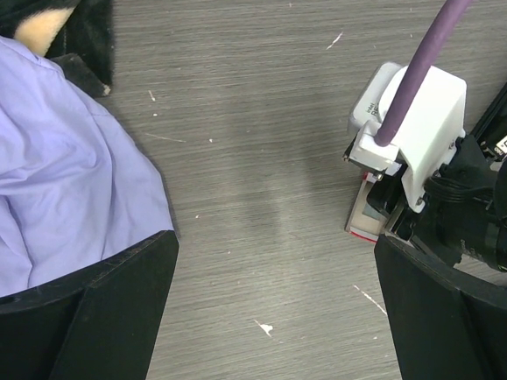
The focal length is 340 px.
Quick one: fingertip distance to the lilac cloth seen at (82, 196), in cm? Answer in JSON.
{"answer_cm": 20.2}

